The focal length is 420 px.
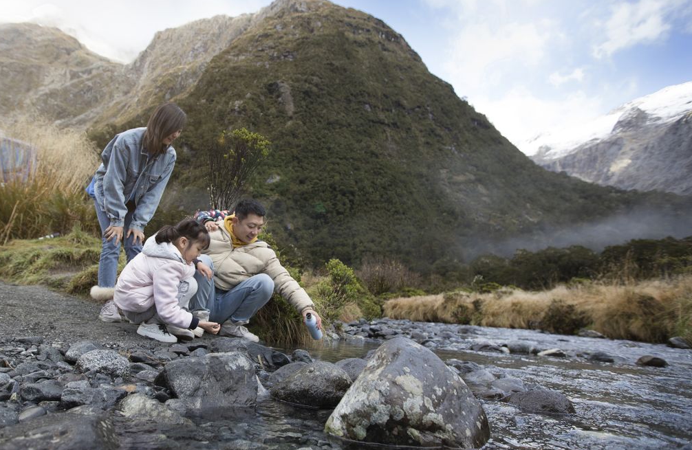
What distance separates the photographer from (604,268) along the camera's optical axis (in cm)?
1985

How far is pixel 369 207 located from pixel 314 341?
63619 millimetres

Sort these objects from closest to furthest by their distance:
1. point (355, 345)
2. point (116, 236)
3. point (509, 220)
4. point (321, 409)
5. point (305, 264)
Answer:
point (321, 409) < point (116, 236) < point (355, 345) < point (305, 264) < point (509, 220)

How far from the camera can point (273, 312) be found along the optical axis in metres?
5.24

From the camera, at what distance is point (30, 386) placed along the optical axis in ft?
6.71

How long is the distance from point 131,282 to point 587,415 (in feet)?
11.9

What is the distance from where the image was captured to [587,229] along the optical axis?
229 ft

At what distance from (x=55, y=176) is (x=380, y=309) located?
41.7ft

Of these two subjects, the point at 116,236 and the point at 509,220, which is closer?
the point at 116,236

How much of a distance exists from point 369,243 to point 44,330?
5545cm

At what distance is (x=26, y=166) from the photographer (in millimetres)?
7655

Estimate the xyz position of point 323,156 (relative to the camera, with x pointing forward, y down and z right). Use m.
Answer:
(75.12, -12.04, -3.94)

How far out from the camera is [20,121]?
8.85m

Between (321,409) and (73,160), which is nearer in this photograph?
(321,409)

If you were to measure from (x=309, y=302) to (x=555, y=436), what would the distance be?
220cm

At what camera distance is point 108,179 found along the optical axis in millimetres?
4036

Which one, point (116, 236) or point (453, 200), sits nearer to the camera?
point (116, 236)

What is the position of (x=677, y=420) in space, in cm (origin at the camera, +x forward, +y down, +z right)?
(290, 134, 226)

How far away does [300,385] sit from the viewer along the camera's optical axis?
277 cm

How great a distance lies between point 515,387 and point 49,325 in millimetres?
4030

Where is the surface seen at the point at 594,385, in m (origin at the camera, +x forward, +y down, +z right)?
(4.23, 1.60, 2.48)

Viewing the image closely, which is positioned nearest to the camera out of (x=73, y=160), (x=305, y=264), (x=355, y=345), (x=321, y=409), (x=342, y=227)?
(x=321, y=409)

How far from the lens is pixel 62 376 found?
2332 mm
